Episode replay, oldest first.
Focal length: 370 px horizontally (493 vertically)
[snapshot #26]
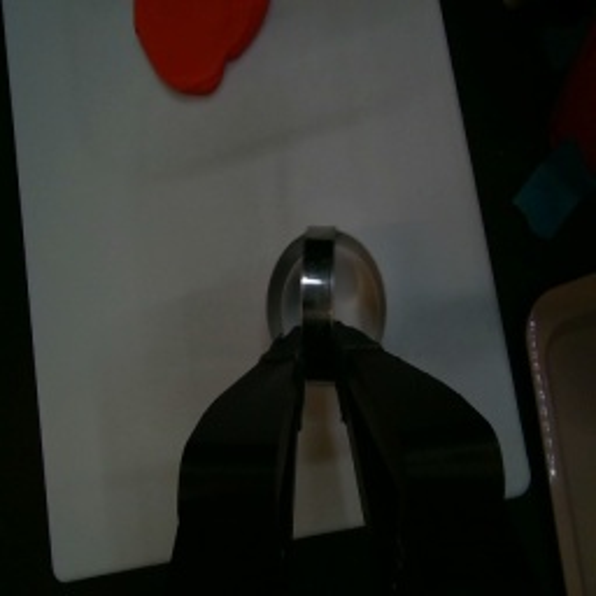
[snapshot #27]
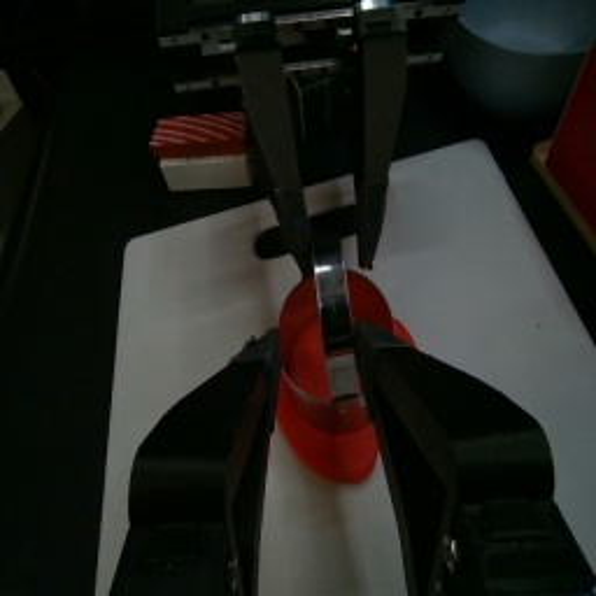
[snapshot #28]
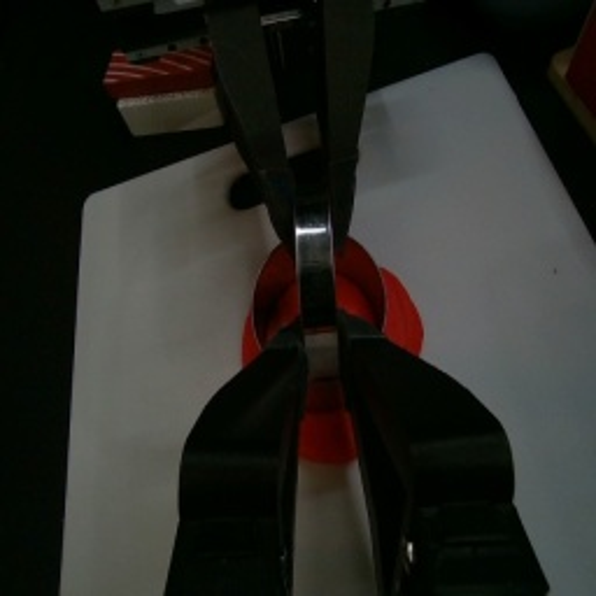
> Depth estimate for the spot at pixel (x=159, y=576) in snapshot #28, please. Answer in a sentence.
It's 16.6 cm away.
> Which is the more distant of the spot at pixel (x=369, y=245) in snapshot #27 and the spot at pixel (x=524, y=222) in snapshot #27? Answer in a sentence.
The spot at pixel (x=524, y=222) in snapshot #27 is farther.
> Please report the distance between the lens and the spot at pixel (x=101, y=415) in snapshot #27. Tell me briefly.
Maybe 23.8 cm.
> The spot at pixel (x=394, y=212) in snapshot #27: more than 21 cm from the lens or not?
yes
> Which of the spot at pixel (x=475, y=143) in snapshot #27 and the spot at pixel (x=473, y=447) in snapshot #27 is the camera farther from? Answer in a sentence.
That would be the spot at pixel (x=475, y=143) in snapshot #27.
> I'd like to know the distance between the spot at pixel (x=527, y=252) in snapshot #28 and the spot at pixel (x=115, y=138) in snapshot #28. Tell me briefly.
Close to 28.1 cm.
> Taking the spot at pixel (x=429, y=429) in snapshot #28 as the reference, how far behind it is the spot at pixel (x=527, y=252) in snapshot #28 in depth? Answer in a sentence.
It's 11.8 cm farther away.
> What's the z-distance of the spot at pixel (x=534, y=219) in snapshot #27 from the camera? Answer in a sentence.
It's 26.0 cm away.
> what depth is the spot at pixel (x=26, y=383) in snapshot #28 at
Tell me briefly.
Close to 21.3 cm.
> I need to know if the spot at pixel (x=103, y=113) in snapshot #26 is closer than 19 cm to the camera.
no
